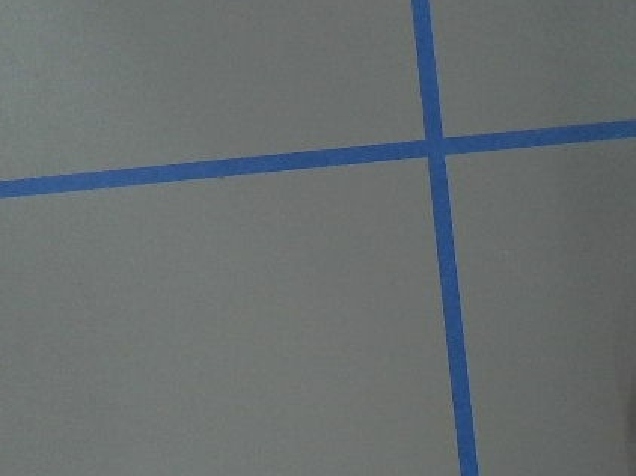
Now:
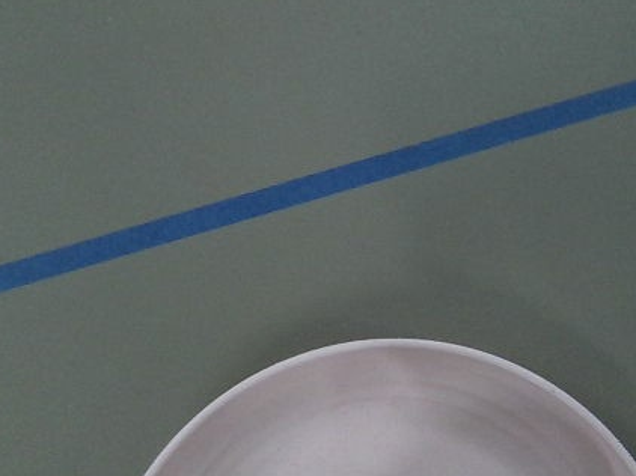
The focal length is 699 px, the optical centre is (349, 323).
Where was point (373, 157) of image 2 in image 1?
out of view
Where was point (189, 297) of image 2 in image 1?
out of view
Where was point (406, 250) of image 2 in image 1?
out of view
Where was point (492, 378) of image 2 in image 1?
out of view
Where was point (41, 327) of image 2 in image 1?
[635, 169]
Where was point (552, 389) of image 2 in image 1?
out of view
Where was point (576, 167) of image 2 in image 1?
out of view
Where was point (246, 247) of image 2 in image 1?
out of view
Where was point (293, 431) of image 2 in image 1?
out of view
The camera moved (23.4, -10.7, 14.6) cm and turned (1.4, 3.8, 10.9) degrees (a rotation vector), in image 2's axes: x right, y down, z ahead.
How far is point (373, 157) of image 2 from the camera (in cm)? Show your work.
Same point in image 1: out of view, so can't triangulate
Depth ≈ 27.4 cm
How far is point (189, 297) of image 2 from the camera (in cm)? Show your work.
Same point in image 1: out of view, so can't triangulate
Depth ≈ 26.7 cm
